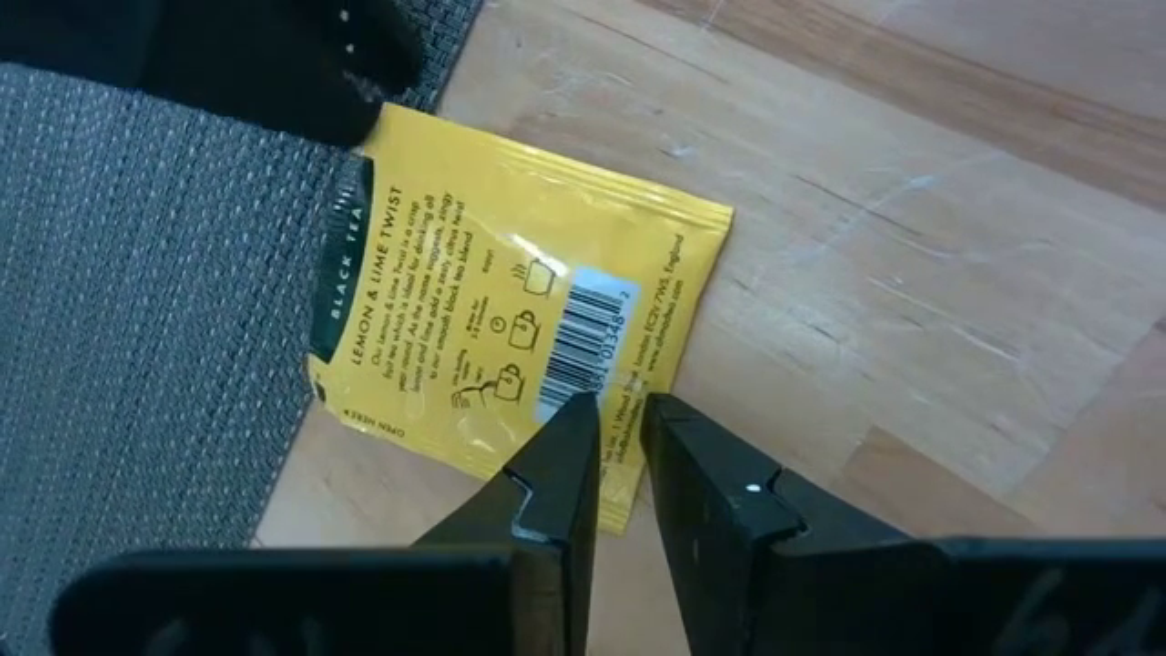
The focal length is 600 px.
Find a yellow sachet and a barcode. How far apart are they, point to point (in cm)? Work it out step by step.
Yellow sachet: pixel (516, 263), depth ~ 11.0 cm
Barcode: pixel (602, 294), depth ~ 10.7 cm
Difference across the image ~ 1.7 cm
Depth difference = 11.0 - 10.7 = 0.3 cm
Total distance = sqrt(difference across the image**2 + depth difference**2) = sqrt(1.7**2 + 0.3**2) = 1.7 cm
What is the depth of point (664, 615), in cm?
11.3
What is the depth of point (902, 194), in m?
0.092
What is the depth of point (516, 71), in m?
0.122
